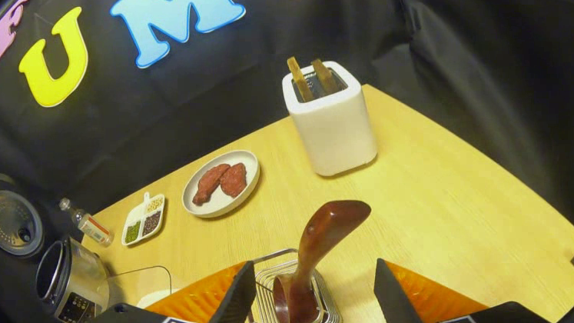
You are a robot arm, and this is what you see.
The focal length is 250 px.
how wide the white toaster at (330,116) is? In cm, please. My estimate is 11.0 cm.
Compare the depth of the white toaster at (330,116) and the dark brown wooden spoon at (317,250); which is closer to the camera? That would be the dark brown wooden spoon.
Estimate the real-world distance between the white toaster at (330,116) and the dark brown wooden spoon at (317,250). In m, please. Best guess: 0.241 m.
